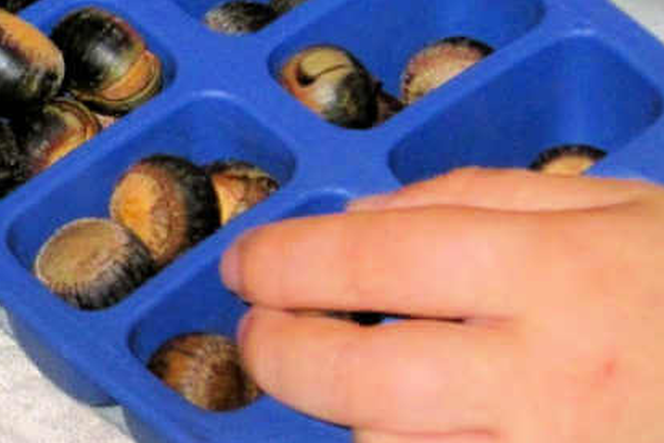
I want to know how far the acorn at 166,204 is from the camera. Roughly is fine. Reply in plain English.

Around 0.58 m.

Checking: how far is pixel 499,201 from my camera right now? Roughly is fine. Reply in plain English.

Close to 0.55 m.

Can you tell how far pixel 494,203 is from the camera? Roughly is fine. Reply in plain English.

0.55 m from the camera.

